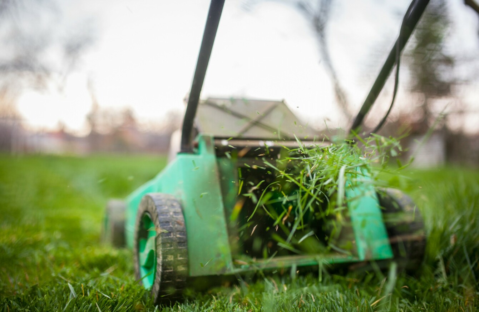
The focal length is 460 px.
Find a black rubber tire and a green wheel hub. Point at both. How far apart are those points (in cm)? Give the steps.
Black rubber tire: at (164, 245), depth ≈ 65.2 cm
Green wheel hub: at (147, 251), depth ≈ 74.0 cm
Offset in the image plane ≈ 4.9 cm
Depth offset = 74.0 - 65.2 = 8.8 cm
Total distance = √(offset in the image plane² + depth offset²) = √(4.9² + 8.8²) = 10.1 cm
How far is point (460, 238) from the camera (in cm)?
83.2
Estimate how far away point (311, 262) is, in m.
0.700
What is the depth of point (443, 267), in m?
0.779
